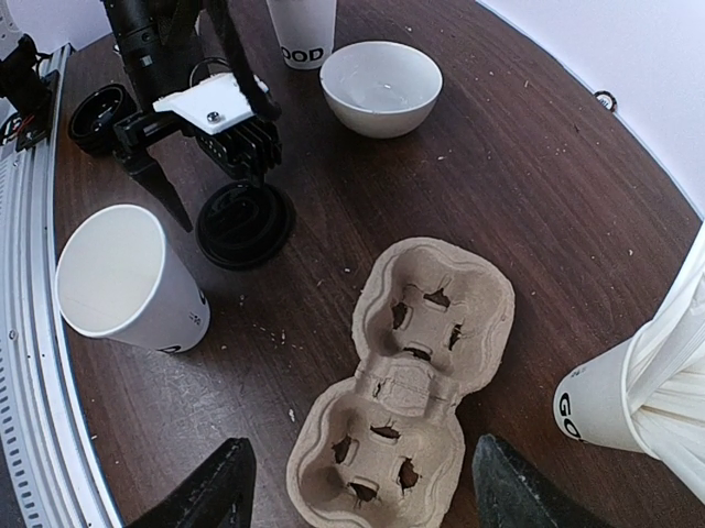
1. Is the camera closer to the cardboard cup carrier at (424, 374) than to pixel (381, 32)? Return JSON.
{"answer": true}
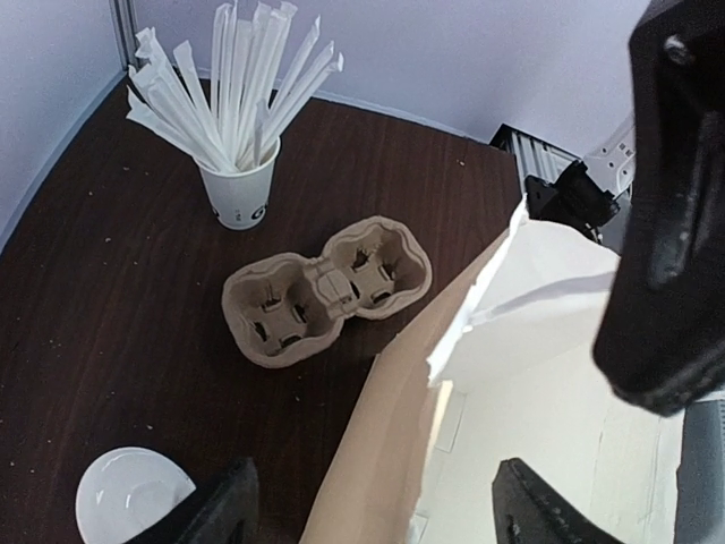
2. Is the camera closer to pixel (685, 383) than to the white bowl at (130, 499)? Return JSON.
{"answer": true}
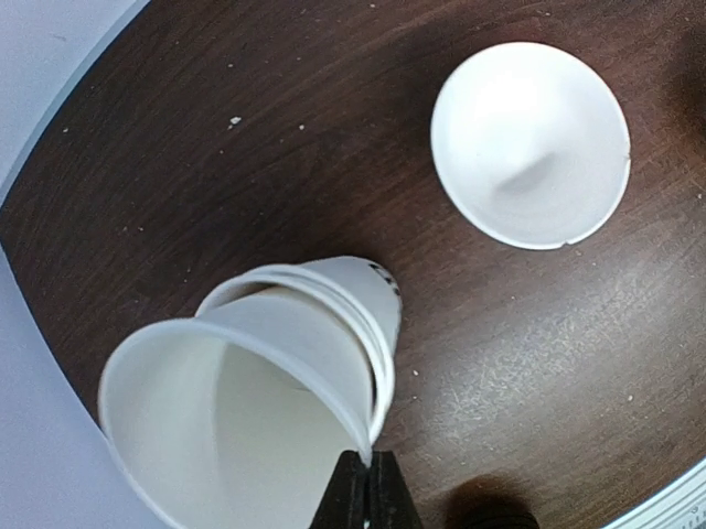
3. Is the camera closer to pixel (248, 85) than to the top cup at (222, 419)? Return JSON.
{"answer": false}
